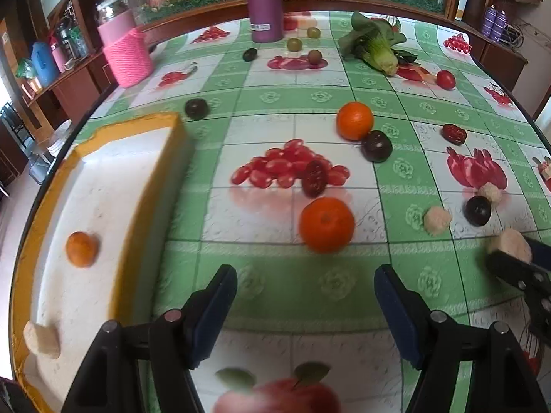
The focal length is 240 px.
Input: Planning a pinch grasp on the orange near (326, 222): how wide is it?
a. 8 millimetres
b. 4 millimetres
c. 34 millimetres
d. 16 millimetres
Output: c.
